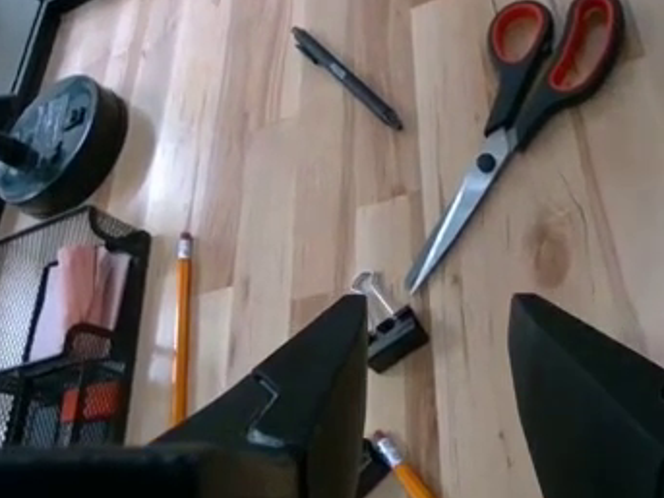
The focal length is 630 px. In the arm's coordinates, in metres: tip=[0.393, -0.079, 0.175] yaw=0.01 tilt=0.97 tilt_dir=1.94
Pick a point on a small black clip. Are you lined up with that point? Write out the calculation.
Small black clip: pixel (393, 336)
Going straight down, the gripper lands at: (633, 476)
Gap right in the picture ≈ -0.101 m
Gap up in the picture ≈ 0.072 m
Picture right, in the arm's axes = (cos(yaw), sin(yaw)) = (cos(0.01), sin(0.01)) = (1.000, 0.010)
Picture up, in the arm's axes = (-sin(yaw), cos(yaw)) = (-0.010, 1.000)
Move = gap right × picture right + gap up × picture up = -0.101 × (1.000, 0.010) + 0.072 × (-0.010, 1.000) = (-0.102, 0.071) m
Goal = tip + move = (0.393, -0.079) + (-0.102, 0.071) = (0.291, -0.008) m
Length of the move = √((-0.102)² + 0.071²) = 0.124 m
Lined up (within 0.02 m)? 0.124 ≥ 0.02, so no
